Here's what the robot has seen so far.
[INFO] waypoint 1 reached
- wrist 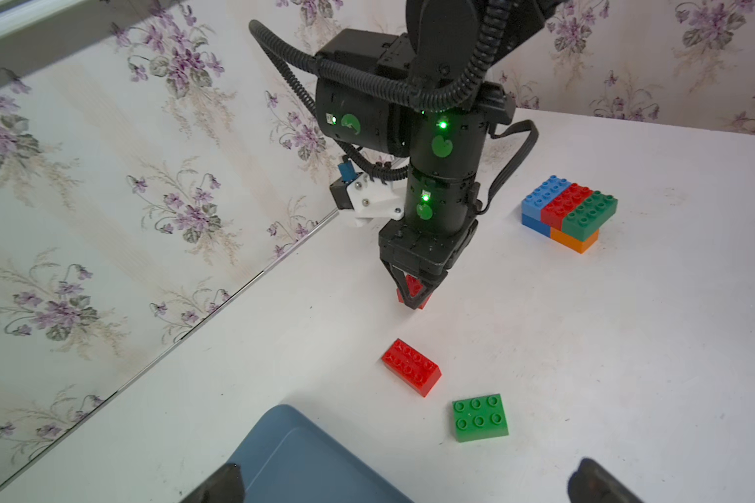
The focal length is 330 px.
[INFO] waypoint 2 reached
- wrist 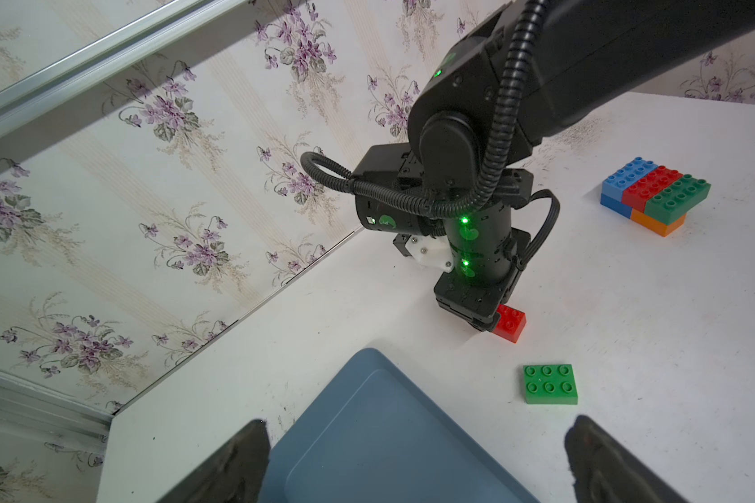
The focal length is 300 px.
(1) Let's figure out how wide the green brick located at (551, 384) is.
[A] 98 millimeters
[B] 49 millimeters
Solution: [B]
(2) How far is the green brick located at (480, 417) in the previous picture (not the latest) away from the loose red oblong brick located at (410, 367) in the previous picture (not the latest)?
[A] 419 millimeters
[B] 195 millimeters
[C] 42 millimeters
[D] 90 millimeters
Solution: [D]
